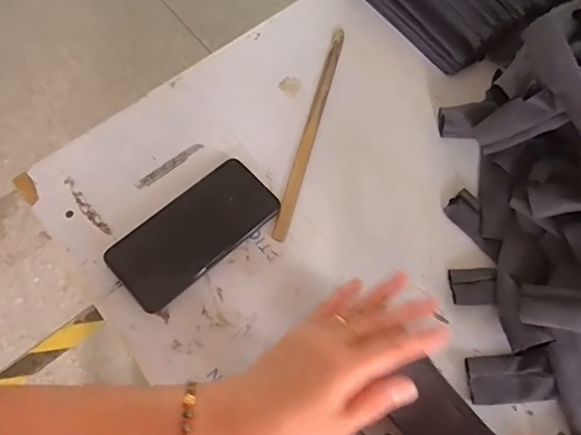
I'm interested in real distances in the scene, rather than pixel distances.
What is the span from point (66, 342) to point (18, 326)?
0.403ft

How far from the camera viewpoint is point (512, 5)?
0.55 metres

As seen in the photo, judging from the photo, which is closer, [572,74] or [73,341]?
[572,74]

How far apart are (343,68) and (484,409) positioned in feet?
1.26

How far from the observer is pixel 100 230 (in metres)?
0.49

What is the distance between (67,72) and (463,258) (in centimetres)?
149.5

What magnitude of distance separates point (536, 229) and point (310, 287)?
0.729ft

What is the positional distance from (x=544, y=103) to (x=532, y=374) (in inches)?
9.71

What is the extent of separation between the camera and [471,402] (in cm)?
43.5

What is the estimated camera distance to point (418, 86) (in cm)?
55.9

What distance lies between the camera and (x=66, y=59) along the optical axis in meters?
1.59

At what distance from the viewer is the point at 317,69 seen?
1.847 ft

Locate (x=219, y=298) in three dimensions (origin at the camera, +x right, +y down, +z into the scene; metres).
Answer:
(-0.068, 0.078, 0.469)

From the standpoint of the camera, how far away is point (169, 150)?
1.712ft

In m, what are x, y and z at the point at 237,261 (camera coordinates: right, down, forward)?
(-0.053, 0.043, 0.482)

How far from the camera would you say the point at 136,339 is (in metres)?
0.45

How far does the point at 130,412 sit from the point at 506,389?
32.1cm

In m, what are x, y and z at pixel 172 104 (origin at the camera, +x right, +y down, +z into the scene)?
(-0.129, -0.124, 0.538)

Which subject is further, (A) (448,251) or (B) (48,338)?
(B) (48,338)

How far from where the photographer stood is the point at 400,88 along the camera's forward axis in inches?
22.05

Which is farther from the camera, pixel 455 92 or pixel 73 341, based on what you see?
pixel 73 341

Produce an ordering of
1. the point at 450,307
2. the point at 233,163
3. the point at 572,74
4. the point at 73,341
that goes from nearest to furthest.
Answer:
the point at 572,74
the point at 450,307
the point at 233,163
the point at 73,341

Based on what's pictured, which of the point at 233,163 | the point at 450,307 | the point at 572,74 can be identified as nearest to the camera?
the point at 572,74
